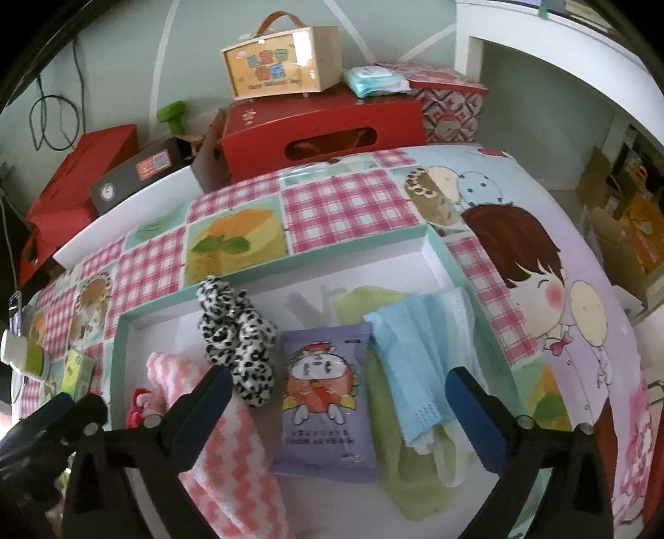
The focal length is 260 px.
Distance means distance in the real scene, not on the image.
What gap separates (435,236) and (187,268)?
236 millimetres

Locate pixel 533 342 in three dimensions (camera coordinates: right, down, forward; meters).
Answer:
(0.158, 0.040, 0.157)

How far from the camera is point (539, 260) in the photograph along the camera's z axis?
18.7 centimetres

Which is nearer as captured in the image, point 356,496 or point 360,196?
point 356,496

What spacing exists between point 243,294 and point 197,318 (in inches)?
2.71

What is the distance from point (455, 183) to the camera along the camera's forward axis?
25.3 centimetres

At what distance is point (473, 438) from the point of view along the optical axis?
0.072m

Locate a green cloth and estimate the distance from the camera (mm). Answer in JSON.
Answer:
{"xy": [415, 485], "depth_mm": 115}

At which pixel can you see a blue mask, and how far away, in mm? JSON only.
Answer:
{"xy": [415, 365], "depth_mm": 133}

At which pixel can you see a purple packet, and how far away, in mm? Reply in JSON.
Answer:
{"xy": [326, 402], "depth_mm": 138}

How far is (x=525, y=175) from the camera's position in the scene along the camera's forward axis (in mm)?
257

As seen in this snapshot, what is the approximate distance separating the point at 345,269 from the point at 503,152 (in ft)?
1.122

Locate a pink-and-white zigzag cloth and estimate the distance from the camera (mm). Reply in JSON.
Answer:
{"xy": [224, 452], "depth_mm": 112}

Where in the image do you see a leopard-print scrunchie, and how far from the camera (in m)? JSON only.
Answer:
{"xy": [237, 336], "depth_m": 0.158}

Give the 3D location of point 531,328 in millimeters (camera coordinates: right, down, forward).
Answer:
(160, 29, 163)

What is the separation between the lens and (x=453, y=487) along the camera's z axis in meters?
0.114

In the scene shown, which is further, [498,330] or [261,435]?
[498,330]

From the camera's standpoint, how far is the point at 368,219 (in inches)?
9.35

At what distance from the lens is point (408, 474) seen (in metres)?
0.118

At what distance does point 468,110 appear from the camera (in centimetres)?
38.2

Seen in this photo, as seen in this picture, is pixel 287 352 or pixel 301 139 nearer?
pixel 287 352

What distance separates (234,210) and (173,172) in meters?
0.157
